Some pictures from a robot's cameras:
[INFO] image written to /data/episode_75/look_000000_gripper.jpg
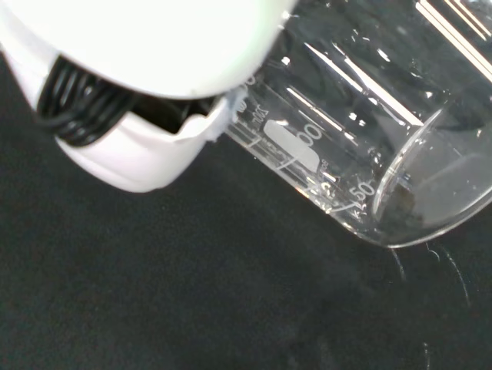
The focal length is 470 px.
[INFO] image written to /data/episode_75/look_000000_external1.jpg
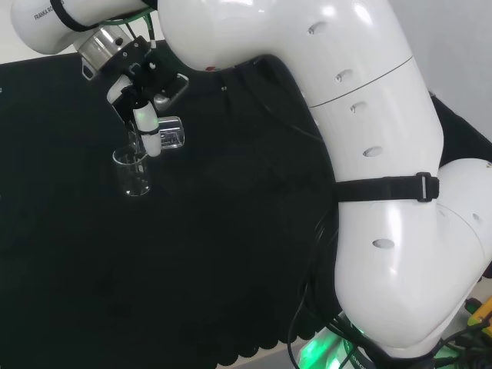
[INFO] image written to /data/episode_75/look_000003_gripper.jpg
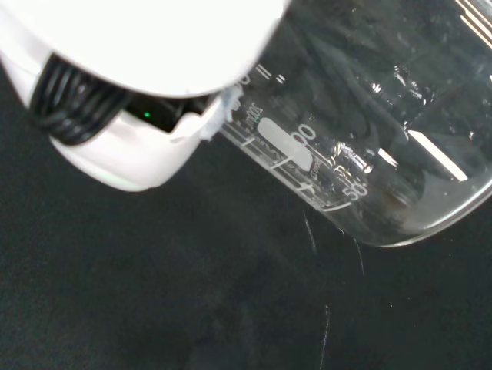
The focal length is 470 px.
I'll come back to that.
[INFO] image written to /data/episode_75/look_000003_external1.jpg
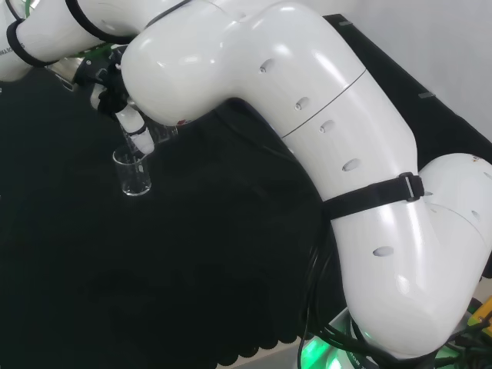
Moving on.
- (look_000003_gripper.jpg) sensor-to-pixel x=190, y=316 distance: 26.6 centimeters
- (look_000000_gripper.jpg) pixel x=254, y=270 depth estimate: 25.2 centimeters
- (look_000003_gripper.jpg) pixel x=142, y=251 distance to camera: 25.4 centimeters
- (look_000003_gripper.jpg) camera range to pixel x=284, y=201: 28.3 centimeters
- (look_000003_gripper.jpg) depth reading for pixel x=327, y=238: 29.7 centimeters
